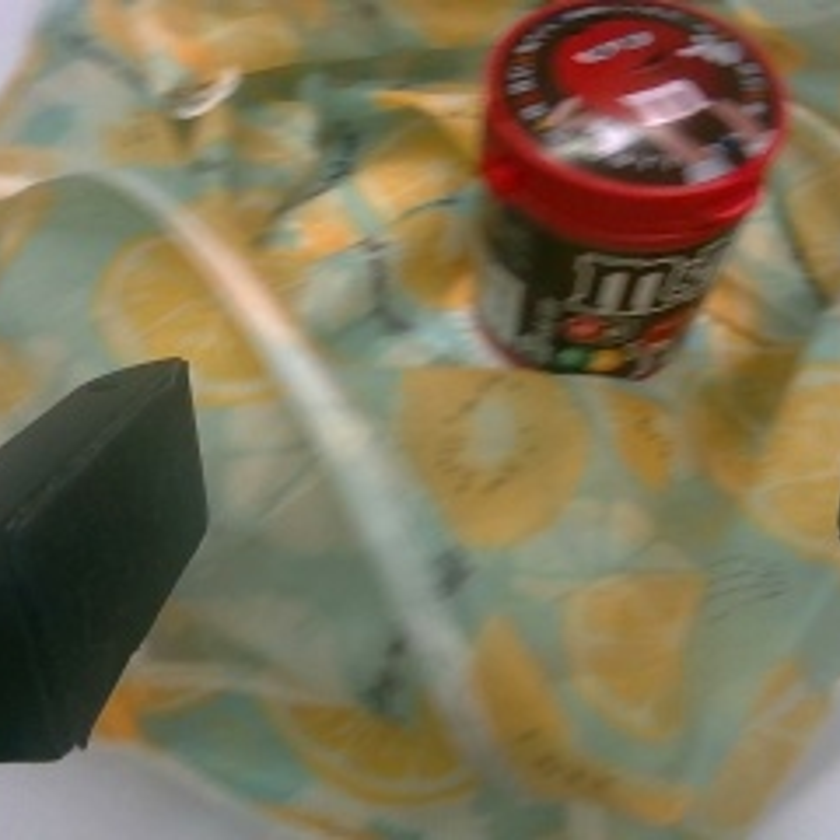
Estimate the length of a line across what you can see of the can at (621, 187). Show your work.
Actual span: about 5.7 cm
Endpoints: (483, 179), (759, 196)
Span in pixels = sqrt((759 - 483)^2 + (196 - 179)^2) = 277 px
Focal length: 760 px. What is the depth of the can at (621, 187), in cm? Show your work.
Distance = focal length * actual span / span in pixels = 760 * 5.7 / 277 = 15.6 cm
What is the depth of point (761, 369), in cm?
20.9
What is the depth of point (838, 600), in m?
0.14
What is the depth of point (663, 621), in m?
0.15
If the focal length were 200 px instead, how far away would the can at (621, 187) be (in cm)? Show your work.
Distance = focal length * actual span / span in pixels = 200 * 5.7 / 277 = 4.1 cm
